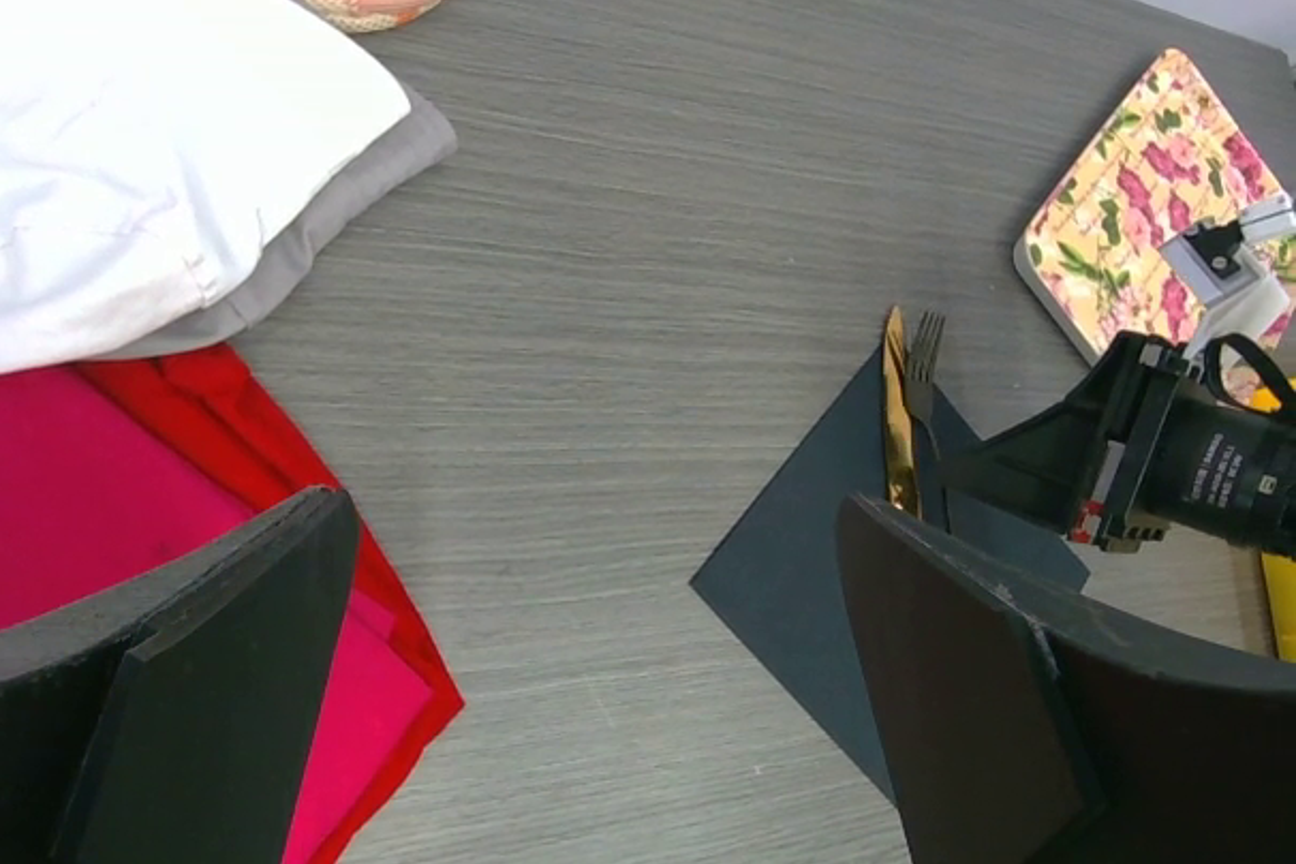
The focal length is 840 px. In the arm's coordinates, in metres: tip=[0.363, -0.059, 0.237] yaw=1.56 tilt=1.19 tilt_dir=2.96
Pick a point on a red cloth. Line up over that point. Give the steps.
Red cloth: at (199, 400)
Where the gripper would land: (394, 590)
Error right in the image ≈ -0.078 m
Error up in the image ≈ 0.066 m
Image right, in the arm's axes = (cos(yaw), sin(yaw)) = (cos(1.56), sin(1.56)) = (0.011, 1.000)
Image up, in the arm's axes = (-sin(yaw), cos(yaw)) = (-1.000, 0.011)
Move = error right × image right + error up × image up = -0.078 × (0.011, 1.000) + 0.066 × (-1.000, 0.011) = (-0.067, -0.077) m
New position = tip + move = (0.363, -0.059) + (-0.067, -0.077) = (0.296, -0.136) m
Length of the move = √((-0.067)² + (-0.077)²) = 0.102 m
Already lined up (within 0.02 m)? 0.102 ≥ 0.02, so no
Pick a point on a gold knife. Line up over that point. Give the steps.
Gold knife: at (899, 450)
Where the gripper would land: (394, 590)
Error right in the image ≈ 0.269 m
Error up in the image ≈ 0.083 m
Image right, in the arm's axes = (cos(yaw), sin(yaw)) = (cos(1.56), sin(1.56)) = (0.011, 1.000)
Image up, in the arm's axes = (-sin(yaw), cos(yaw)) = (-1.000, 0.011)
Move = error right × image right + error up × image up = 0.269 × (0.011, 1.000) + 0.083 × (-1.000, 0.011) = (-0.080, 0.270) m
New position = tip + move = (0.363, -0.059) + (-0.080, 0.270) = (0.283, 0.211) m
Length of the move = √((-0.080)² + 0.270²) = 0.282 m
Already lined up (within 0.02 m)? 0.282 ≥ 0.02, so no
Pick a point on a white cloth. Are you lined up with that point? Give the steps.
White cloth: at (137, 108)
Where the gripper would land: (394, 590)
Error right in the image ≈ -0.111 m
Error up in the image ≈ 0.168 m
Image right, in the arm's axes = (cos(yaw), sin(yaw)) = (cos(1.56), sin(1.56)) = (0.011, 1.000)
Image up, in the arm's axes = (-sin(yaw), cos(yaw)) = (-1.000, 0.011)
Move = error right × image right + error up × image up = -0.111 × (0.011, 1.000) + 0.168 × (-1.000, 0.011) = (-0.169, -0.109) m
New position = tip + move = (0.363, -0.059) + (-0.169, -0.109) = (0.194, -0.168) m
Length of the move = √((-0.169)² + (-0.109)²) = 0.201 m
Lined up (within 0.02 m)? 0.201 ≥ 0.02, so no
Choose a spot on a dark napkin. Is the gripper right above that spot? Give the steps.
Dark napkin: at (770, 578)
Where the gripper would land: (394, 590)
Error right in the image ≈ 0.186 m
Error up in the image ≈ 0.011 m
Image right, in the arm's axes = (cos(yaw), sin(yaw)) = (cos(1.56), sin(1.56)) = (0.011, 1.000)
Image up, in the arm's axes = (-sin(yaw), cos(yaw)) = (-1.000, 0.011)
Move = error right × image right + error up × image up = 0.186 × (0.011, 1.000) + 0.011 × (-1.000, 0.011) = (-0.009, 0.186) m
New position = tip + move = (0.363, -0.059) + (-0.009, 0.186) = (0.354, 0.127) m
Length of the move = √((-0.009)² + 0.186²) = 0.186 m
Lined up (within 0.02 m)? 0.186 ≥ 0.02, so no
